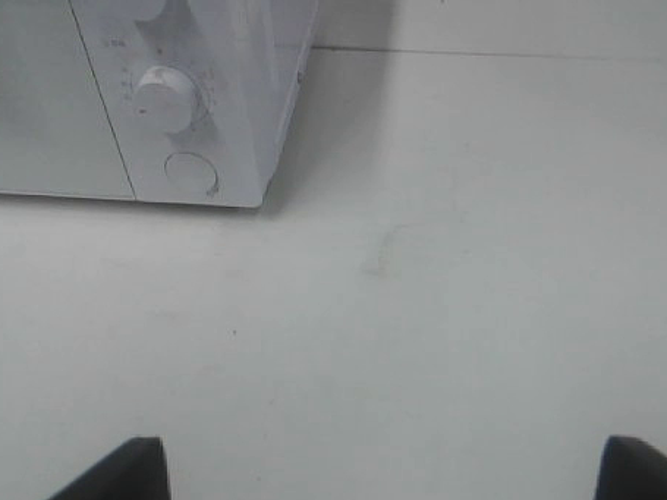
Q: To push the microwave located at (96, 87) aside, should the gripper travel along the right or left part of the frame?
A: Left.
Q: With pixel x increasing to the right, is the microwave located at (96, 87)'s x-coordinate minus the image centre's x positive or negative?
A: Negative.
